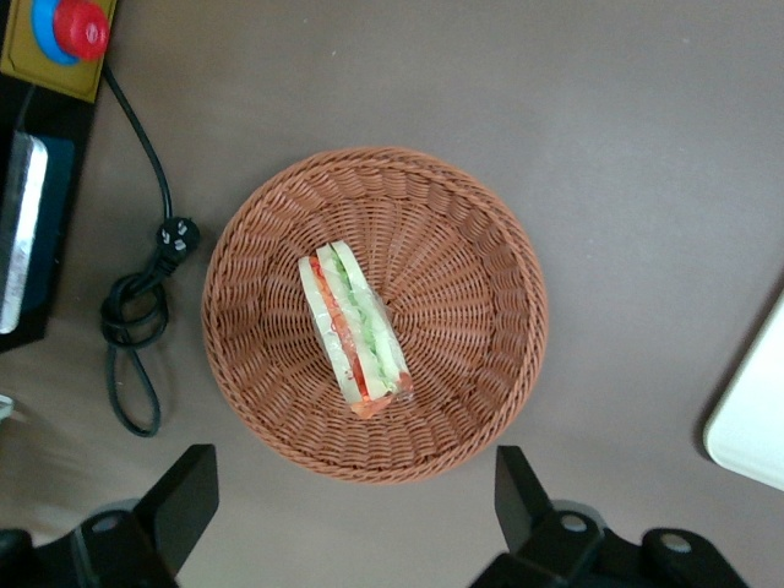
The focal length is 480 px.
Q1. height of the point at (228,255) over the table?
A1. About 57 millimeters

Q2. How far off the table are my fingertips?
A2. About 295 millimeters

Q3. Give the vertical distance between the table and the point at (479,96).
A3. About 0 millimeters

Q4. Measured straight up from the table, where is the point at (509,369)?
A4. About 43 millimeters

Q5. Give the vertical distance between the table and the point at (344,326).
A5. About 86 millimeters

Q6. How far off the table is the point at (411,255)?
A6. About 19 millimeters

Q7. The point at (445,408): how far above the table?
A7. About 17 millimeters

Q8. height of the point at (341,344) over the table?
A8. About 95 millimeters

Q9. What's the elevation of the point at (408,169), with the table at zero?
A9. About 59 millimeters

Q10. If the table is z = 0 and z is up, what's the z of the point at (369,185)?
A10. About 30 millimeters

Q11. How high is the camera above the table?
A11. About 444 millimeters

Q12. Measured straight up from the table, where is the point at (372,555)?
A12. About 0 millimeters

